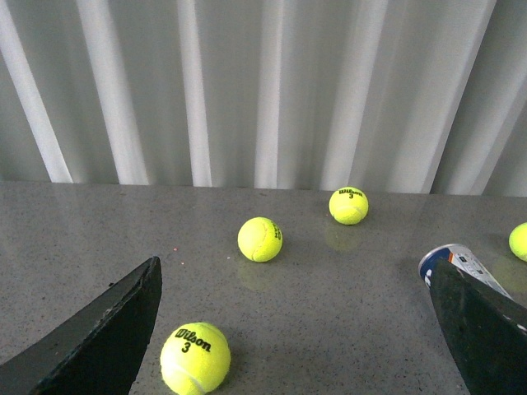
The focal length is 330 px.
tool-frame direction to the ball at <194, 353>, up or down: down
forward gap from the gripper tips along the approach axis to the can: 237 mm
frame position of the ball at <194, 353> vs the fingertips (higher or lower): lower
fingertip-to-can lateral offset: right: 231 mm
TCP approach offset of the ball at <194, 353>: 119 mm
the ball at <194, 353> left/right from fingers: left: 73 mm
